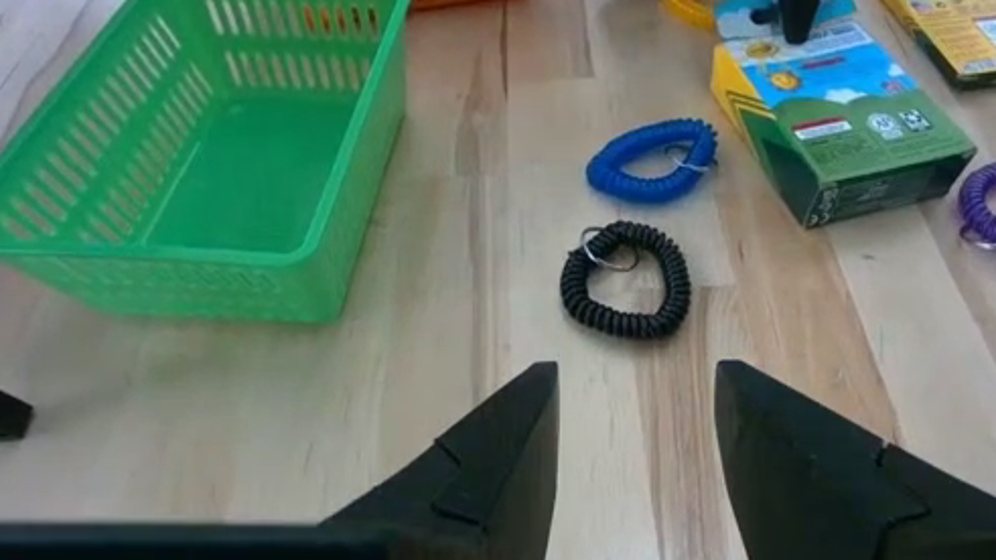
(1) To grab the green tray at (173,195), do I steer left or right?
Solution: left
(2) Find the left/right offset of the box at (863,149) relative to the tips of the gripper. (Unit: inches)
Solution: right: 4.0 inches
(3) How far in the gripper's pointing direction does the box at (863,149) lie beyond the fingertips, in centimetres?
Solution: 16.7 centimetres
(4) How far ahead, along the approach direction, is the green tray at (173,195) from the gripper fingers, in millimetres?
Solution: 169 millimetres
